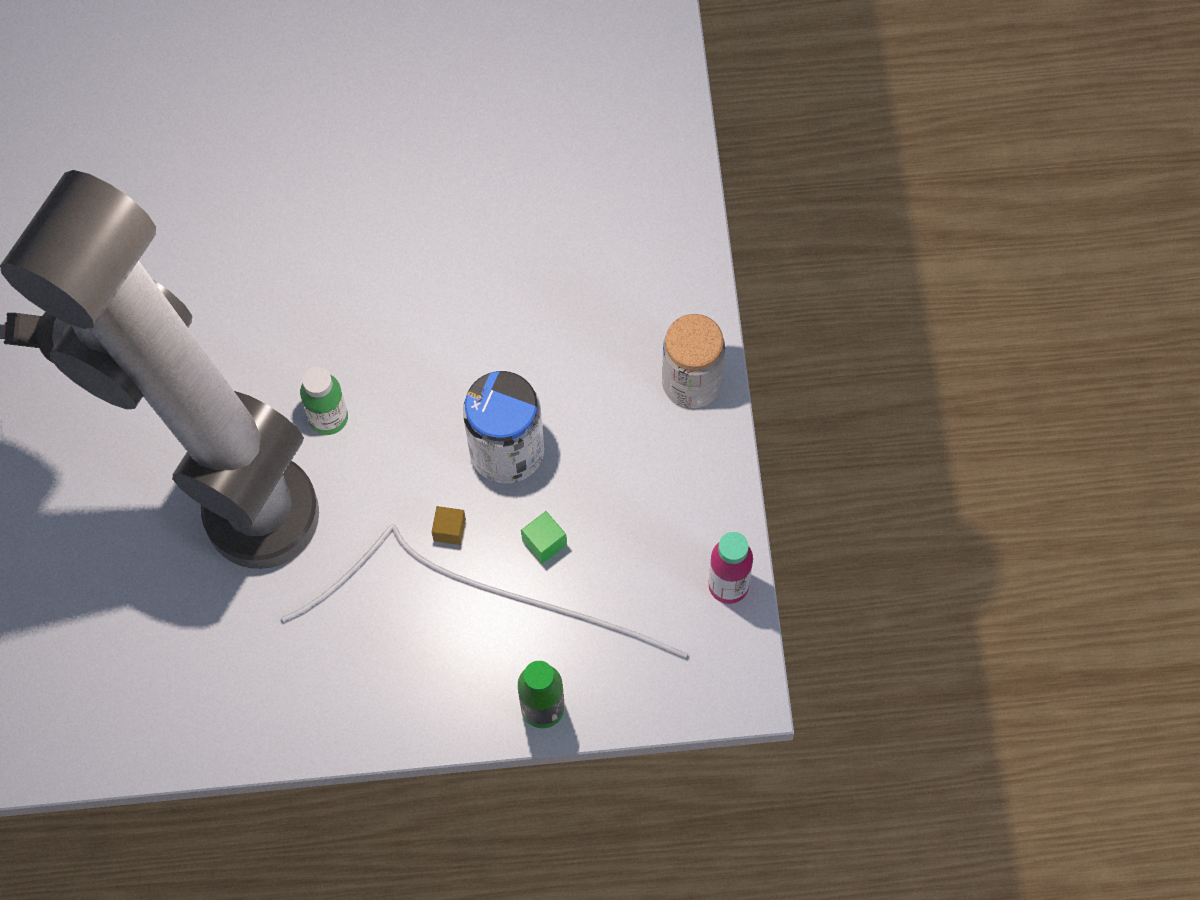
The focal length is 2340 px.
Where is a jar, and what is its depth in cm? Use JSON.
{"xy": [693, 361], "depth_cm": 246.7}
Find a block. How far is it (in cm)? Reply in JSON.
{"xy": [544, 537], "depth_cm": 248.2}
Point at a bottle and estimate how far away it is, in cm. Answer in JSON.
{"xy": [730, 568], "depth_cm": 239.7}
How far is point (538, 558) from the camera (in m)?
2.50
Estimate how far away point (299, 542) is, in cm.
248.8
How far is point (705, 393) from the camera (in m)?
2.54
